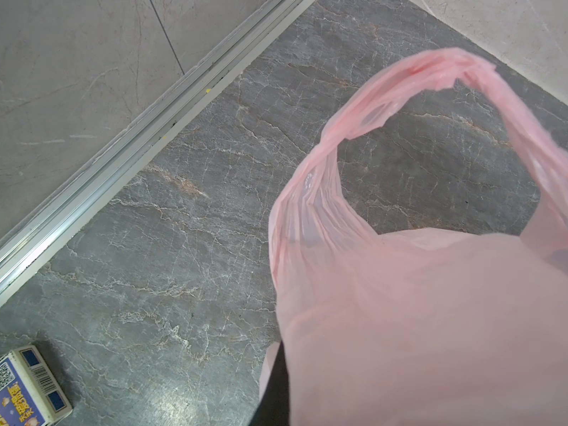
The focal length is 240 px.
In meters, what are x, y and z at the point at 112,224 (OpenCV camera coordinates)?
(-0.159, 0.010, 0.238)

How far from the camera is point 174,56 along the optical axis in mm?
304

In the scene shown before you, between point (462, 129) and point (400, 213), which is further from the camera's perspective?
point (462, 129)

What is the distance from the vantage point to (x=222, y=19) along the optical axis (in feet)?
1.073

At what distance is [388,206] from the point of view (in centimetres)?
24.5

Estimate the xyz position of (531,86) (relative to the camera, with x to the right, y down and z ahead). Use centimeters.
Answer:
(33.0, -15.7, 28.5)

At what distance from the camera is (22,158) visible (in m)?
0.250

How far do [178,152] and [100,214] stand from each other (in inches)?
3.46

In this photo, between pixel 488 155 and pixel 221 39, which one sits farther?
pixel 221 39

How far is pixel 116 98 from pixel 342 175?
26.7cm

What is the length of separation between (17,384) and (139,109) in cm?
26.7

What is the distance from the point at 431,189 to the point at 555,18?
0.254 meters

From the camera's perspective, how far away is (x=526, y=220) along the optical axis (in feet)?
0.802

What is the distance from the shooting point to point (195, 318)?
0.721 ft

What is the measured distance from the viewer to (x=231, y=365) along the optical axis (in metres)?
0.212

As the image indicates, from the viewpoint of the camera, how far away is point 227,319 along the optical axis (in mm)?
220

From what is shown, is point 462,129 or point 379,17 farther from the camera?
point 379,17
